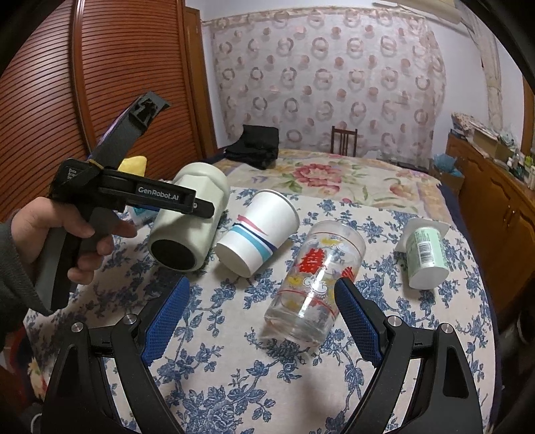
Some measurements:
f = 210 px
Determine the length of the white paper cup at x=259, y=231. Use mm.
About 98mm.
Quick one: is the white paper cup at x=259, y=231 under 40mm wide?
No.
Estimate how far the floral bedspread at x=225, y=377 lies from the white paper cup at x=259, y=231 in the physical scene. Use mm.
Close to 141mm.
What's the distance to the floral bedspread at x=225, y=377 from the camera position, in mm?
About 132mm from the camera.
